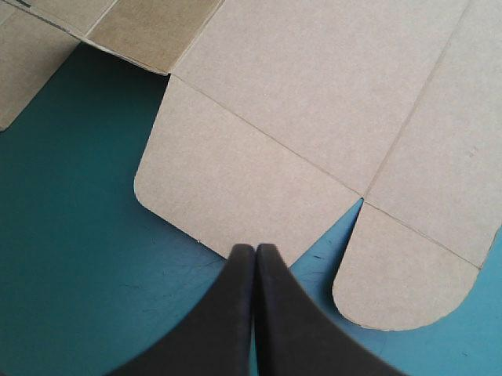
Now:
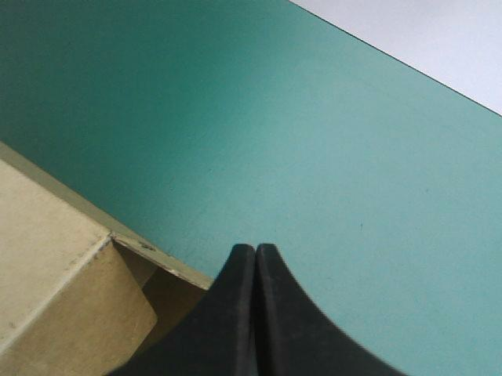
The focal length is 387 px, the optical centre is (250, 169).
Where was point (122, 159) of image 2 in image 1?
out of view
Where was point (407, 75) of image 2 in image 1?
out of view
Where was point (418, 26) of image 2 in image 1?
out of view
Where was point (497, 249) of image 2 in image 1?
out of view
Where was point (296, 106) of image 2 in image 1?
out of view
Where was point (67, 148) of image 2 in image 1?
out of view
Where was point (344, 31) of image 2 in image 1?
out of view
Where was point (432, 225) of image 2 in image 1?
out of view
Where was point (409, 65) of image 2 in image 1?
out of view
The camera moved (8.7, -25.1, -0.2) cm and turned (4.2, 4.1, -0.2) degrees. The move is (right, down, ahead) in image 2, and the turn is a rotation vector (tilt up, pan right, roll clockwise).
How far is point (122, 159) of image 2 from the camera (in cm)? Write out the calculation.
Same point in image 1: out of view, so can't triangulate
Estimated depth ≈ 41.1 cm
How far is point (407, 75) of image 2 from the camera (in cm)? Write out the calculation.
Same point in image 1: out of view, so can't triangulate
Estimated depth ≈ 48.1 cm
